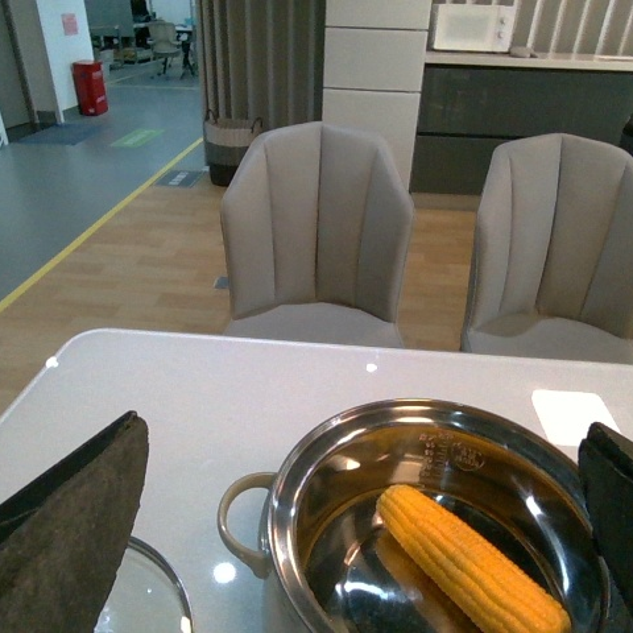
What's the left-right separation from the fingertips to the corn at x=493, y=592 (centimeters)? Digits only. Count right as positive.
11.8
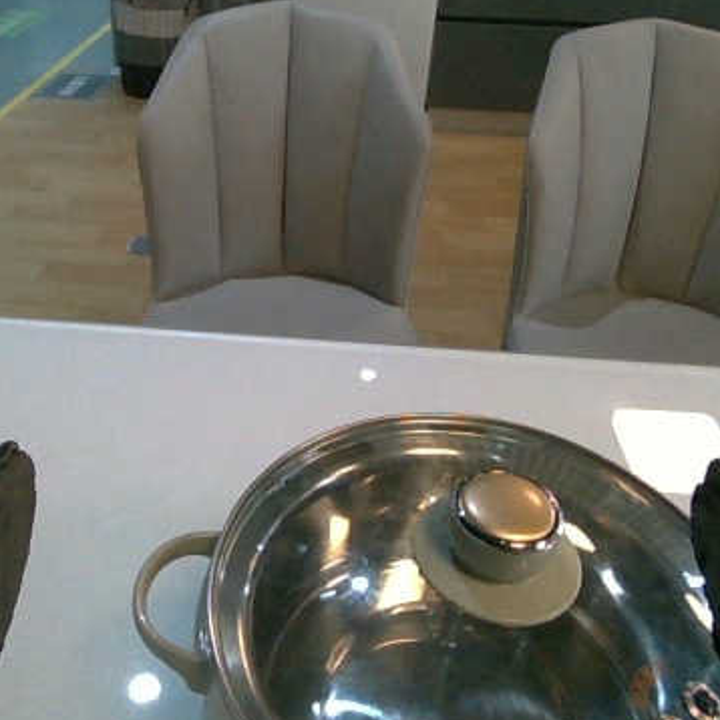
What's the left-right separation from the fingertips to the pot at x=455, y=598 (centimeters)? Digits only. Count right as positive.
5.8
